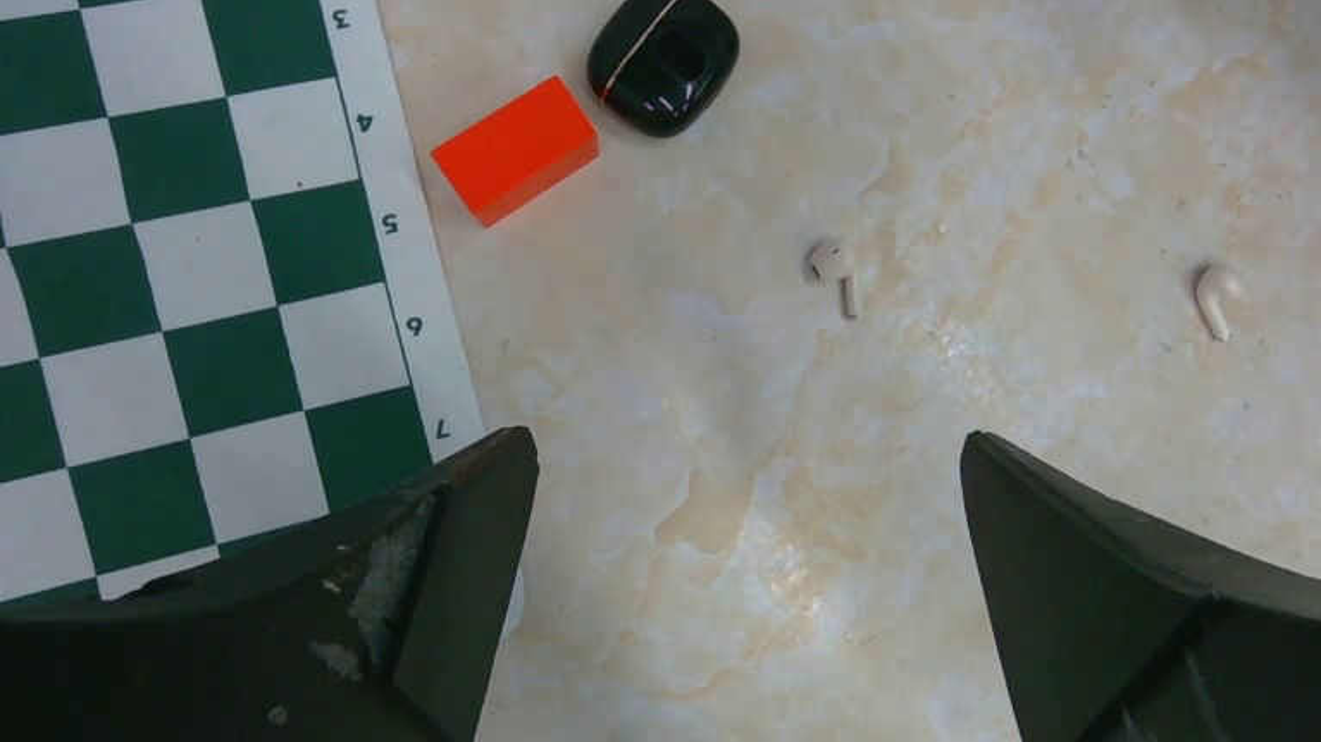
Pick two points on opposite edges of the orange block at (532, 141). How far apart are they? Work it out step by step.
Actual size ≈ 4.9 cm
Endpoints: (457, 191), (581, 110)
Size in pixels = √((581 - 457)² + (191 - 110)²) = 148 px
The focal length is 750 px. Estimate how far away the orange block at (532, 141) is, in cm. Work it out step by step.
Depth = focal length × actual size / size in pixels = 750 × 4.9 / 148 = 24.8 cm
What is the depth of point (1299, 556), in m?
0.32
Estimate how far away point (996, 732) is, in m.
0.30
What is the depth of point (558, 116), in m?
0.25
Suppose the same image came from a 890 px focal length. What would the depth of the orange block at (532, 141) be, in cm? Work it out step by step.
Depth = focal length × actual size / size in pixels = 890 × 4.9 / 148 = 29.5 cm
